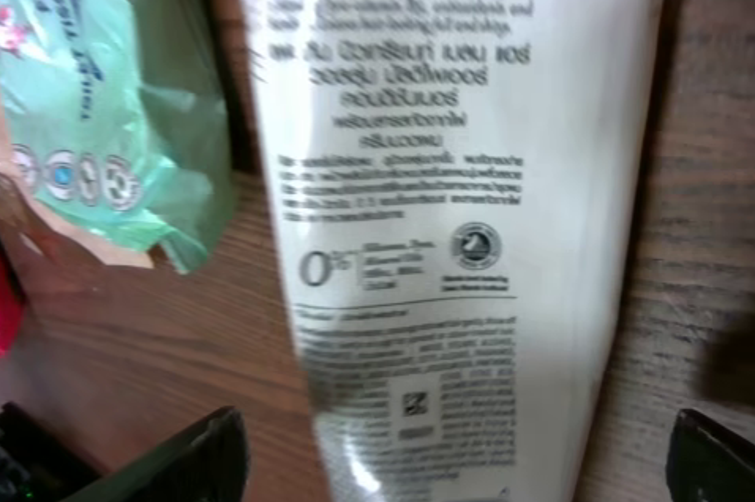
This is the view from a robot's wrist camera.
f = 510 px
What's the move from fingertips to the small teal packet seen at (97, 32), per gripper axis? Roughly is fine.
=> Go 0.09 metres to the left, 0.07 metres up and 0.06 metres forward.
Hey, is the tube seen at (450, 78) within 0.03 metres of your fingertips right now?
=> no
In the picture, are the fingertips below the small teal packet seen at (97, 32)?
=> Yes.
